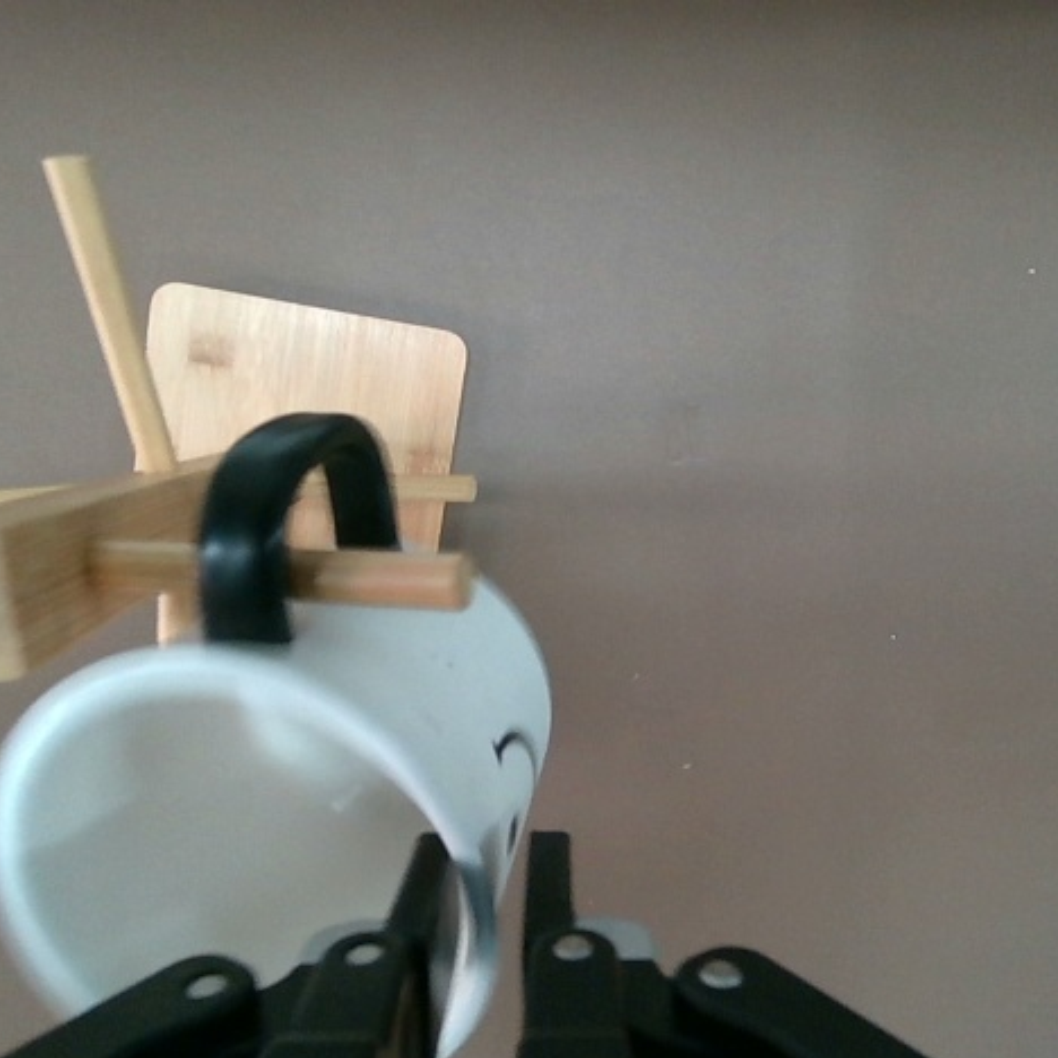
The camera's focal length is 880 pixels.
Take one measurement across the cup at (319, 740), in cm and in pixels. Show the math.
True size ≈ 8.5 cm
Edges: (59, 682), (531, 788)
Size in pixels = √((531 − 59)² + (788 − 682)²) = 484 px
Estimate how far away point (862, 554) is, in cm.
50.7
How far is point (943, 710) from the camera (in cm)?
52.9
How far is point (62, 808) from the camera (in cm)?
15.7
